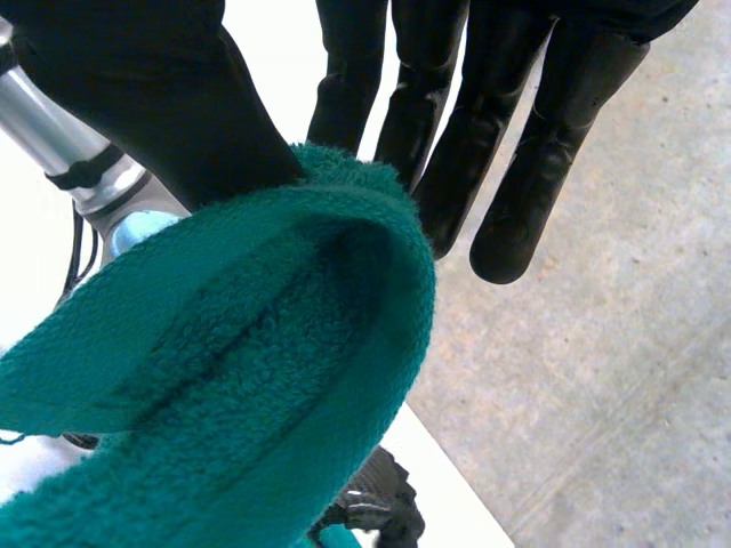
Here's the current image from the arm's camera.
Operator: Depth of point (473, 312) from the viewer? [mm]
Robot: 912 millimeters
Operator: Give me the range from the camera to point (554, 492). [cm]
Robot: 72.4 centimeters
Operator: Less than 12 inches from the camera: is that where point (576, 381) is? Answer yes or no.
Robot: No
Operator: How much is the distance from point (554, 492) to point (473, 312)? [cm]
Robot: 34.5 centimeters
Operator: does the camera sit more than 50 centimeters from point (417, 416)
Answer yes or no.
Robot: Yes
